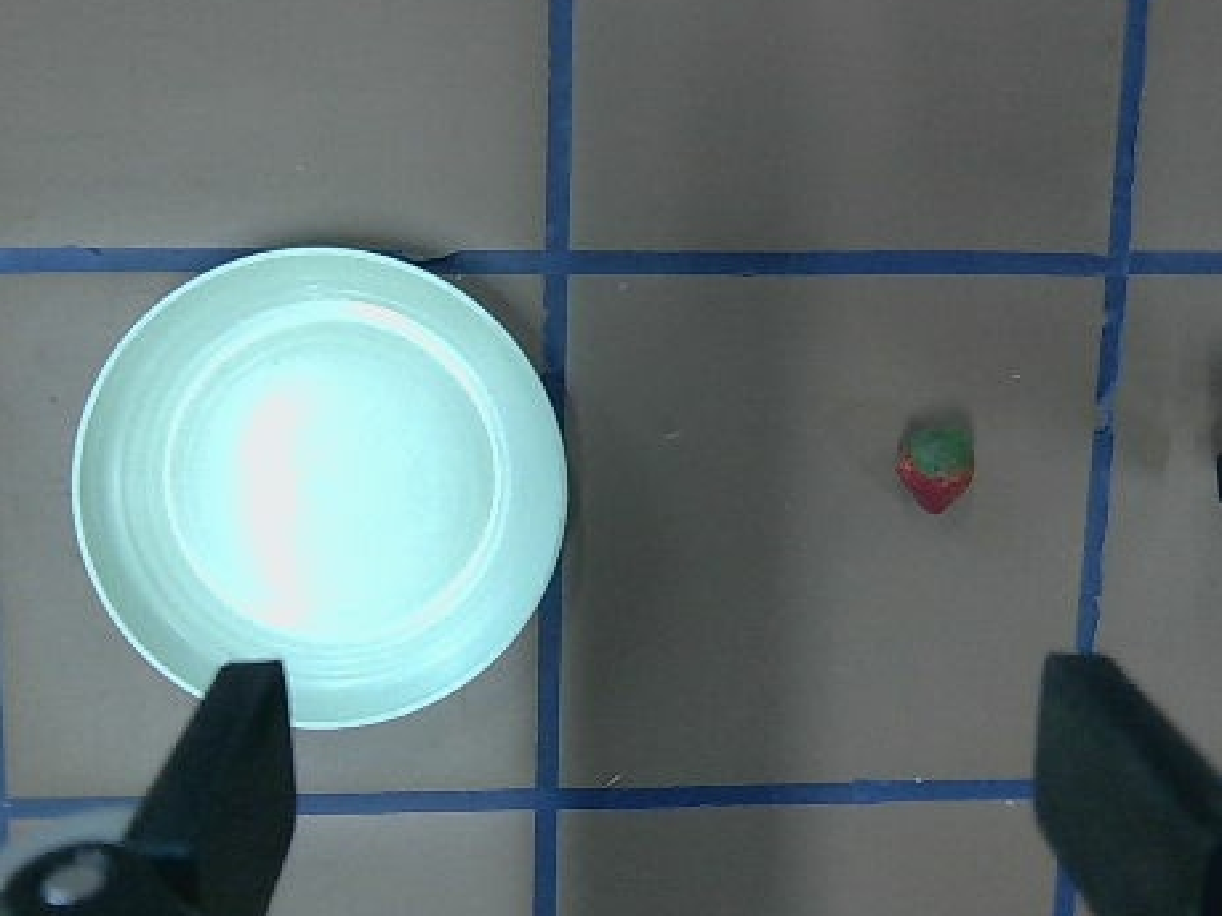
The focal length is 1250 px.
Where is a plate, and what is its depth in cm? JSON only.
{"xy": [323, 477], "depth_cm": 51.6}
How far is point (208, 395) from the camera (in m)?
0.507
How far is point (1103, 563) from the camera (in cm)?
54.6
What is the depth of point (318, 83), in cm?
50.1
